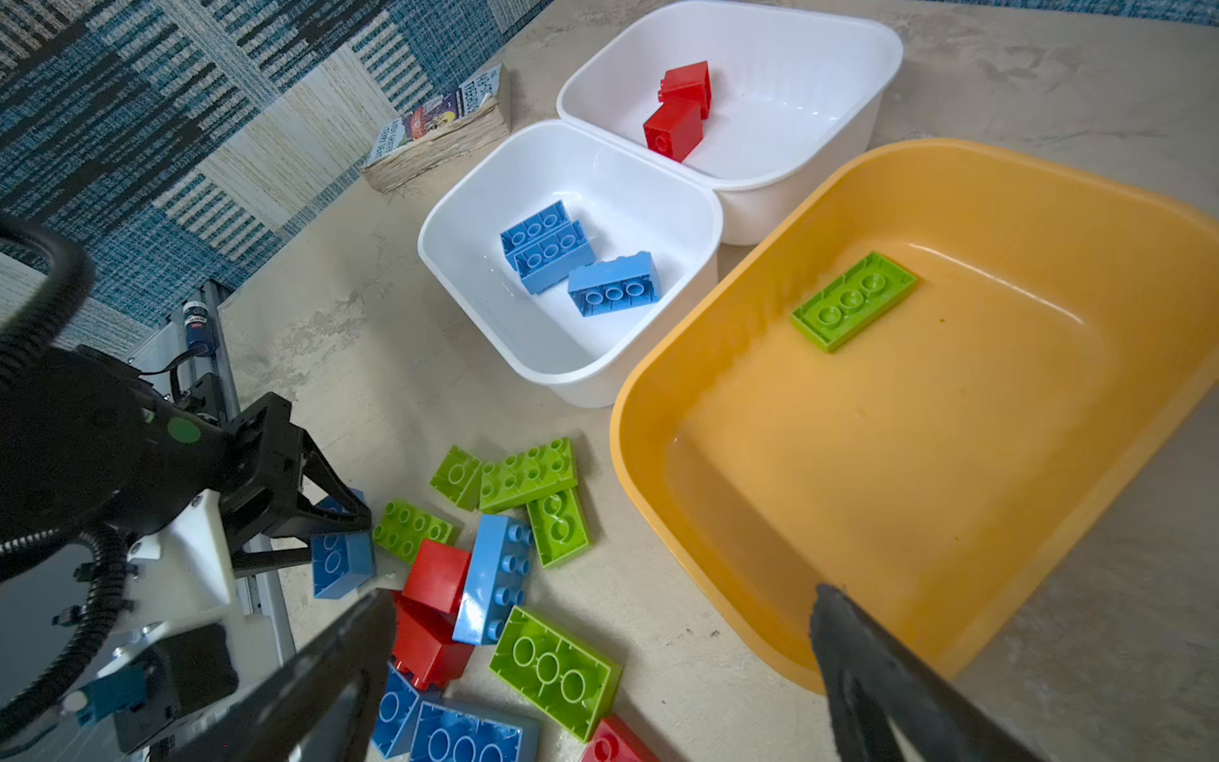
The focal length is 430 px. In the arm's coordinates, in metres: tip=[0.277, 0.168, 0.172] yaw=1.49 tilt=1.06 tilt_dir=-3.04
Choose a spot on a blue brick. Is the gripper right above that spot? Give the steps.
Blue brick: pixel (501, 564)
Going straight down, the gripper lands at: (697, 645)
Error right in the picture ≈ -0.104 m
Error up in the picture ≈ 0.040 m
Picture right, in the arm's axes = (cos(yaw), sin(yaw)) = (cos(1.49), sin(1.49)) = (0.081, 0.997)
Picture up, in the arm's axes = (-sin(yaw), cos(yaw)) = (-0.997, 0.081)
Move = error right * picture right + error up * picture up = -0.104 * (0.081, 0.997) + 0.040 * (-0.997, 0.081) = (-0.048, -0.100) m
New position = tip + move = (0.277, 0.168) + (-0.048, -0.100) = (0.229, 0.068) m
Length of the move = sqrt((-0.048)^2 + (-0.100)^2) = 0.111 m
Lined up (within 0.02 m)? 0.111 >= 0.02, so no
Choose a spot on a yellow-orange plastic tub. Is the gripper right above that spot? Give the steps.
Yellow-orange plastic tub: pixel (908, 467)
Going straight down, the gripper lands at: (697, 645)
Error right in the picture ≈ 0.119 m
Error up in the picture ≈ 0.072 m
Picture right, in the arm's axes = (cos(yaw), sin(yaw)) = (cos(1.49), sin(1.49)) = (0.081, 0.997)
Picture up, in the arm's axes = (-sin(yaw), cos(yaw)) = (-0.997, 0.081)
Move = error right * picture right + error up * picture up = 0.119 * (0.081, 0.997) + 0.072 * (-0.997, 0.081) = (-0.062, 0.124) m
New position = tip + move = (0.277, 0.168) + (-0.062, 0.124) = (0.215, 0.292) m
Length of the move = sqrt((-0.062)^2 + 0.124^2) = 0.139 m
Lined up (within 0.02 m)? 0.139 >= 0.02, so no
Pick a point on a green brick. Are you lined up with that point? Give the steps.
Green brick: pixel (844, 308)
Going straight down, the gripper lands at: (697, 645)
Error right in the picture ≈ 0.111 m
Error up in the picture ≈ 0.161 m
Picture right, in the arm's axes = (cos(yaw), sin(yaw)) = (cos(1.49), sin(1.49)) = (0.081, 0.997)
Picture up, in the arm's axes = (-sin(yaw), cos(yaw)) = (-0.997, 0.081)
Move = error right * picture right + error up * picture up = 0.111 * (0.081, 0.997) + 0.161 * (-0.997, 0.081) = (-0.152, 0.124) m
New position = tip + move = (0.277, 0.168) + (-0.152, 0.124) = (0.125, 0.292) m
Length of the move = sqrt((-0.152)^2 + 0.124^2) = 0.196 m
Lined up (within 0.02 m)? 0.196 >= 0.02, so no
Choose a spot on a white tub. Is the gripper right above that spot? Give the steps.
White tub: pixel (802, 70)
Going straight down, the gripper lands at: (697, 645)
Error right in the picture ≈ 0.136 m
Error up in the picture ≈ 0.363 m
Picture right, in the arm's axes = (cos(yaw), sin(yaw)) = (cos(1.49), sin(1.49)) = (0.081, 0.997)
Picture up, in the arm's axes = (-sin(yaw), cos(yaw)) = (-0.997, 0.081)
Move = error right * picture right + error up * picture up = 0.136 * (0.081, 0.997) + 0.363 * (-0.997, 0.081) = (-0.351, 0.165) m
New position = tip + move = (0.277, 0.168) + (-0.351, 0.165) = (-0.074, 0.333) m
Length of the move = sqrt((-0.351)^2 + 0.165^2) = 0.388 m
Lined up (within 0.02 m)? 0.388 >= 0.02, so no
